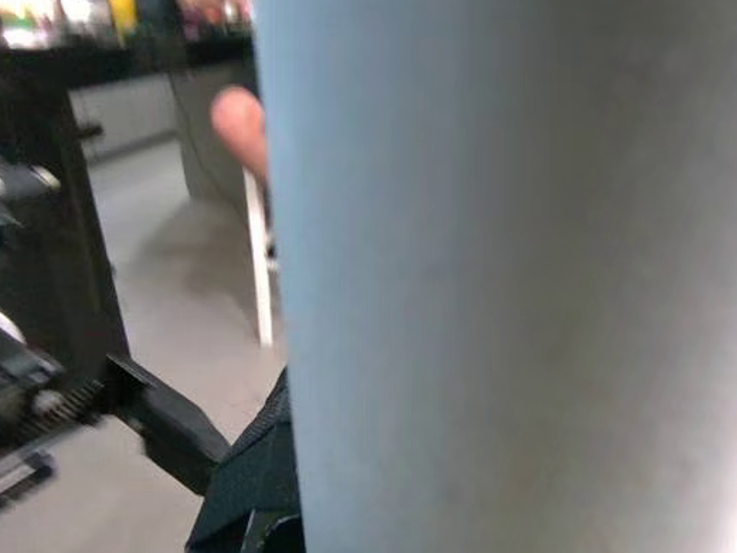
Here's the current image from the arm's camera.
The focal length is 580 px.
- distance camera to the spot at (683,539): 5.4 cm
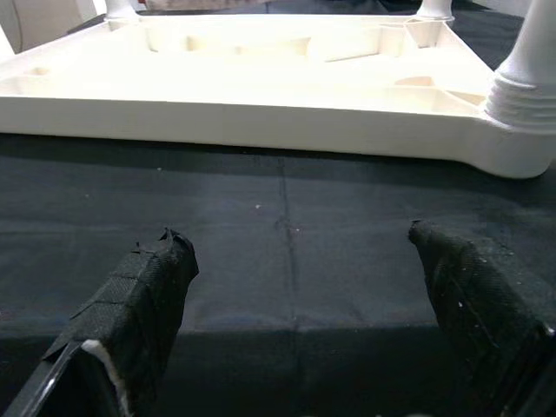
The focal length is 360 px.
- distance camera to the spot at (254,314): 16.1 cm
